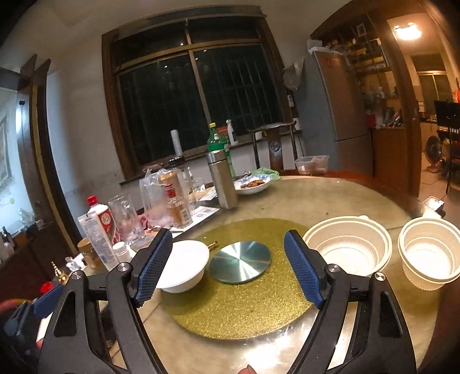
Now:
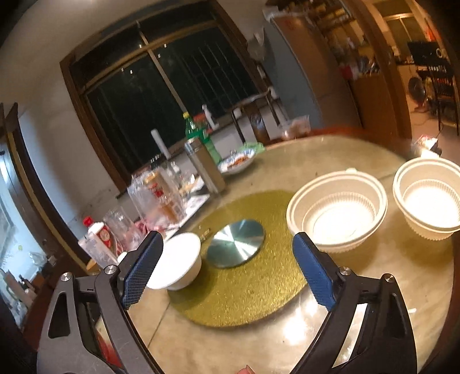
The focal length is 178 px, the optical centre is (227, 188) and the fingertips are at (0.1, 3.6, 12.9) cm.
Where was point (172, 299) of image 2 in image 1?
[165, 300]
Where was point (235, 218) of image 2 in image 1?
[242, 237]
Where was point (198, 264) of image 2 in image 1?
[201, 273]
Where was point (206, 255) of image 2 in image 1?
[209, 267]
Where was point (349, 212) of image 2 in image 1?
[354, 254]
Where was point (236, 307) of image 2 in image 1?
[233, 322]
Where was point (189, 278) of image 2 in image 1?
[189, 285]
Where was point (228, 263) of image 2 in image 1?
[230, 279]
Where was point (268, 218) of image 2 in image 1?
[276, 245]
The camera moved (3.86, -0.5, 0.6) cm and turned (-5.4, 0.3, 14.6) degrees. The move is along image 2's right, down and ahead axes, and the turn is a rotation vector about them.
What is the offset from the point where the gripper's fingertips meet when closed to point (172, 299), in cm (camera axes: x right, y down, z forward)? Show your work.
In image 1: (165, 300)
Lens distortion: too large to triangulate
Estimated depth: about 26.2 cm
Right of the camera: about -9.8 cm
Down from the camera: about 19.8 cm
Offset = (right, down, depth) - fingertips = (-9.8, 19.8, 26.2) - (0.1, 3.6, 12.9) = (-9.9, 16.2, 13.3) cm
Is that point where the fingertips would close? no
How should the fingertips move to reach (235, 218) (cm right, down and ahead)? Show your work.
In image 1: (242, 237)
Lens distortion: too large to triangulate
Estimated depth: about 39.3 cm
Right of the camera: about 1.6 cm
Down from the camera: about 6.8 cm
Offset = (right, down, depth) - fingertips = (1.6, 6.8, 39.3) - (0.1, 3.6, 12.9) = (1.5, 3.2, 26.4) cm
Is that point where the fingertips would close? no
